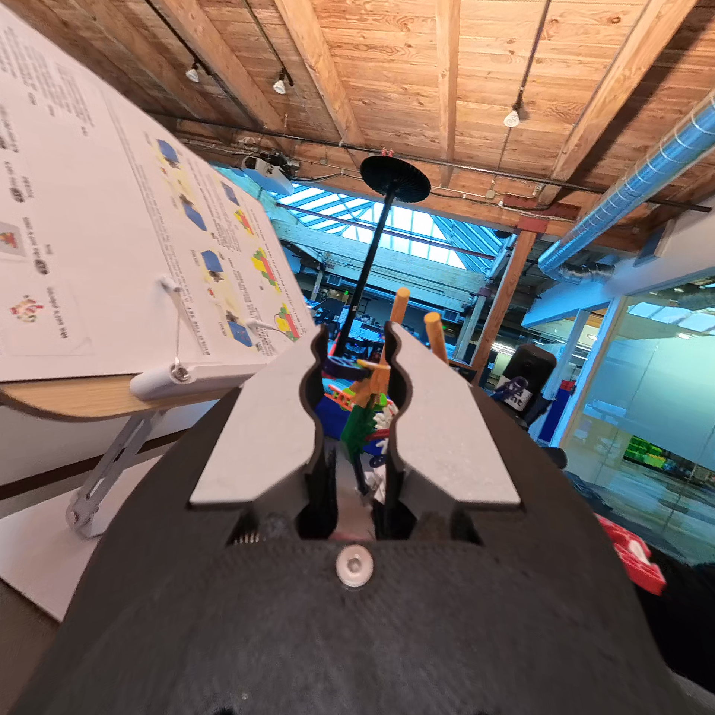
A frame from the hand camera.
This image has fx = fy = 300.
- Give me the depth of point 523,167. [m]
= 3.60
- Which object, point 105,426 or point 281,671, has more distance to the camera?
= point 105,426
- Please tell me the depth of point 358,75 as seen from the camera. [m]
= 3.08
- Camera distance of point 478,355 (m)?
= 4.06
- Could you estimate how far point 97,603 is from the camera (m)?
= 0.05
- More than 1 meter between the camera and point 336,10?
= yes
